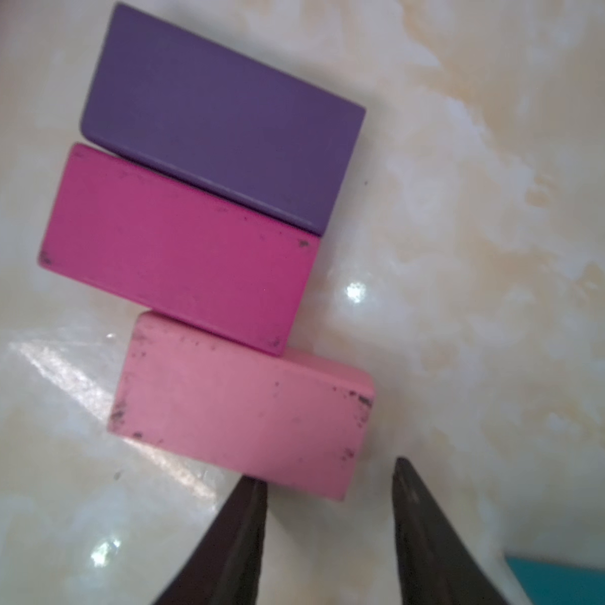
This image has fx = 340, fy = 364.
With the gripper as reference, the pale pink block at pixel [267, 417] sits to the left.
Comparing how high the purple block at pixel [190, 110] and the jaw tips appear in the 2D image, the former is higher.
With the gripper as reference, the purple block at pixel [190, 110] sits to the left.
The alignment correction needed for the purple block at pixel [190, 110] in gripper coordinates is 3.3 centimeters left and 8.8 centimeters up.
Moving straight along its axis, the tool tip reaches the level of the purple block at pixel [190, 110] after 2.4 centimeters.
